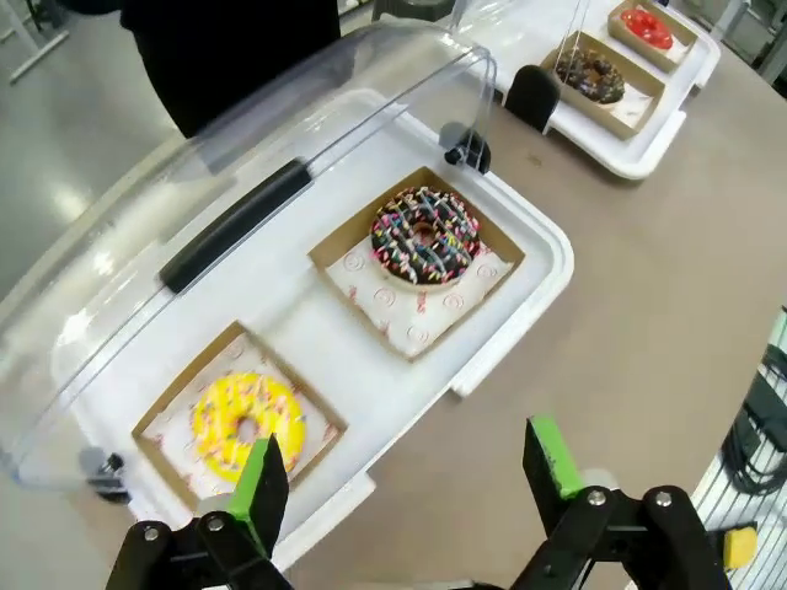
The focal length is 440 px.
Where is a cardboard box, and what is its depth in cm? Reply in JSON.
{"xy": [637, 79], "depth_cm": 47.6}
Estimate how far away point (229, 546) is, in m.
0.08
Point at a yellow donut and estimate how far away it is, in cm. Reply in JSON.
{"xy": [244, 402], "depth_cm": 32.6}
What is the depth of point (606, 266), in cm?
41.1
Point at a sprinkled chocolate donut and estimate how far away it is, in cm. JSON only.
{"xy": [424, 234], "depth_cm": 37.0}
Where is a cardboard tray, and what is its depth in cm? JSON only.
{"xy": [619, 30], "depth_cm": 50.6}
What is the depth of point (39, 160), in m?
1.53
